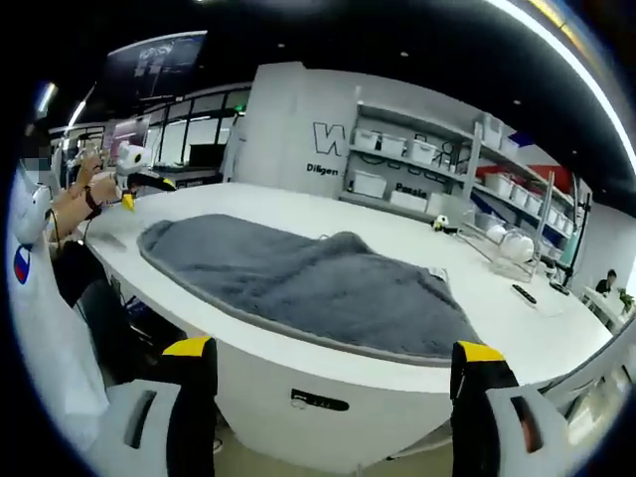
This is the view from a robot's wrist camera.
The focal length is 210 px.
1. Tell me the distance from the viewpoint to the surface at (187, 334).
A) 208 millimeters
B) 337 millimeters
A)
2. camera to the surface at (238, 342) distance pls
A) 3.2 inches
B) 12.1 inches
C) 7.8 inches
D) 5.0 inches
C)
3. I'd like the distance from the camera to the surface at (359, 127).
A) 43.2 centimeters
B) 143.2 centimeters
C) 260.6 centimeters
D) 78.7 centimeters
C)
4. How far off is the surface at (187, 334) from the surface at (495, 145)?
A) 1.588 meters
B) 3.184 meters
B)
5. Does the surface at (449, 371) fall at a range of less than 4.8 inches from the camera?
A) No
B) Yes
A)
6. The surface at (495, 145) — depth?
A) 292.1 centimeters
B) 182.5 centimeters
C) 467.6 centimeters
B)
